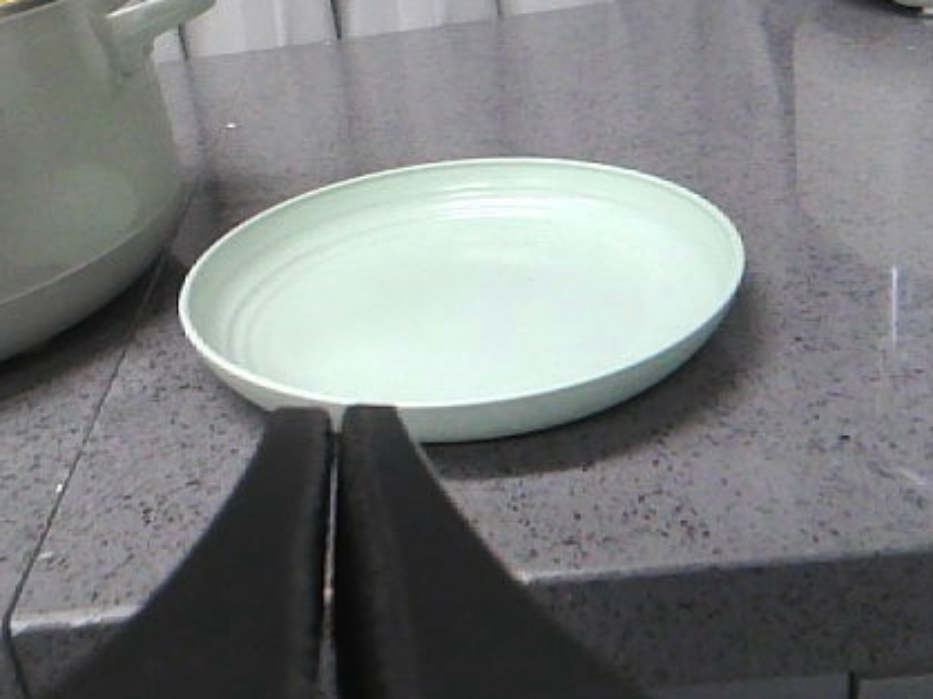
For alignment with the green plate seen at (472,280), the direction of travel is right.
The along-axis distance from the fingertips to the green plate seen at (472,280) works out to 288 mm.
